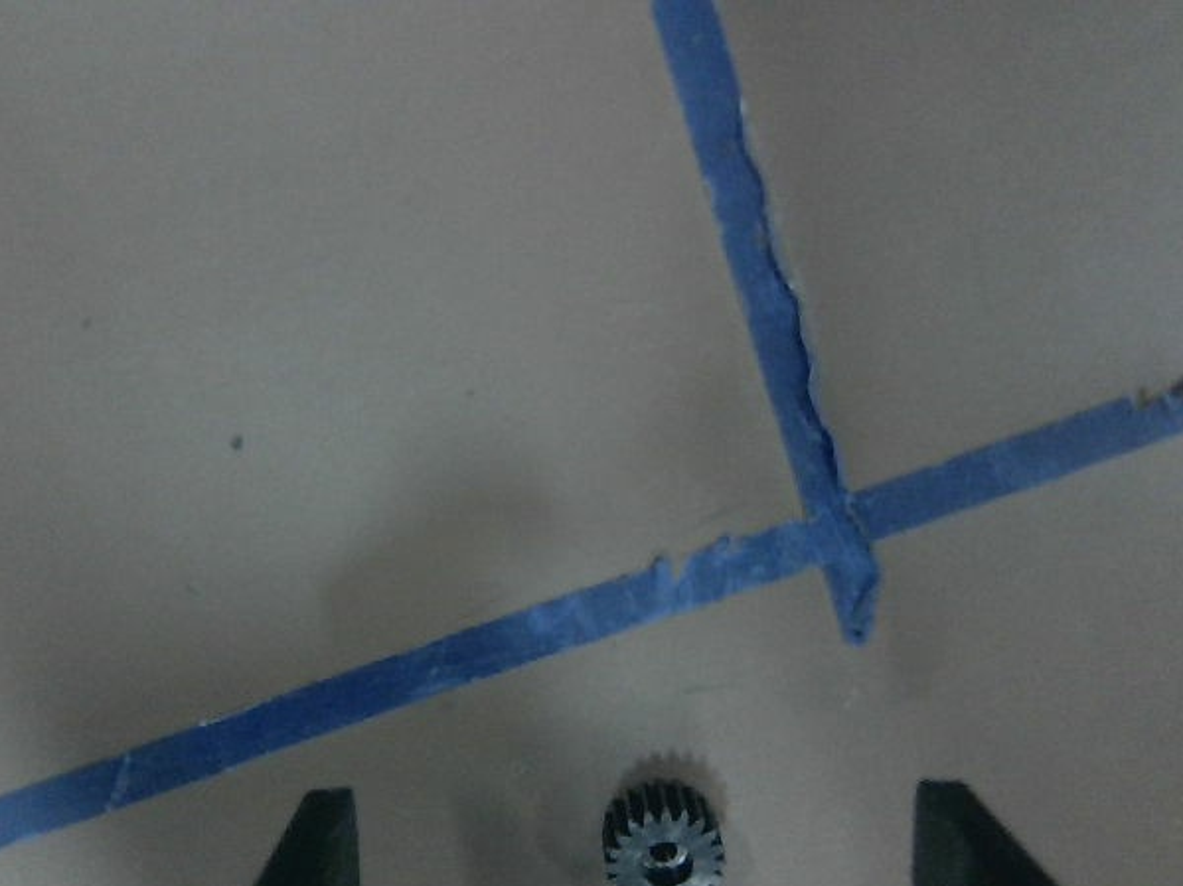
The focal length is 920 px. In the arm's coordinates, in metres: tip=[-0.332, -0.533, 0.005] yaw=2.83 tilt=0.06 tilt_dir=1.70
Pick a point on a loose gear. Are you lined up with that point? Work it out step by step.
Loose gear: pixel (662, 855)
Going straight down, the gripper lands at: (622, 769)
Gap right in the image ≈ 0.007 m
Gap up in the image ≈ -0.015 m
Image right, in the arm's axes = (cos(yaw), sin(yaw)) = (cos(2.83), sin(2.83)) = (-0.952, 0.307)
Image up, in the arm's axes = (-sin(yaw), cos(yaw)) = (-0.307, -0.952)
Move = gap right * image right + gap up * image up = 0.007 * (-0.952, 0.307) + (-0.015) * (-0.307, -0.952) = (-0.002, 0.016) m
Target = tip + move = (-0.332, -0.533) + (-0.002, 0.016) = (-0.334, -0.517) m
Distance to move = sqrt((-0.002)^2 + 0.016^2) = 0.016 m
Lined up (within 0.02 m)? 0.016 < 0.02, so yes
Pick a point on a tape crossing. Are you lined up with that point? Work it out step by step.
Tape crossing: pixel (834, 539)
Going straight down, the gripper lands at: (622, 769)
Gap right in the image ≈ 0.038 m
Gap up in the image ≈ 0.044 m
Image right, in the arm's axes = (cos(yaw), sin(yaw)) = (cos(2.83), sin(2.83)) = (-0.952, 0.307)
Image up, in the arm's axes = (-sin(yaw), cos(yaw)) = (-0.307, -0.952)
Move = gap right * image right + gap up * image up = 0.038 * (-0.952, 0.307) + 0.044 * (-0.307, -0.952) = (-0.050, -0.030) m
Target = tip + move = (-0.332, -0.533) + (-0.050, -0.030) = (-0.382, -0.563) m
Distance to move = sqrt((-0.050)^2 + (-0.030)^2) = 0.058 m
Lined up (within 0.02 m)? 0.058 >= 0.02, so no
